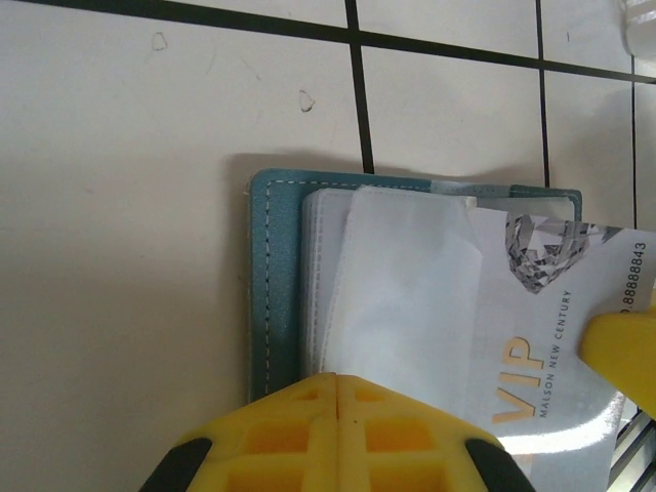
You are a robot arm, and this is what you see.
Is the silver card at (x=555, y=338) right of the gripper or left of it? Tell me briefly.
My answer: right.

Would a 4 cm advance of the TCP along its approach vector fall short of the silver card at (x=555, y=338)?
No.

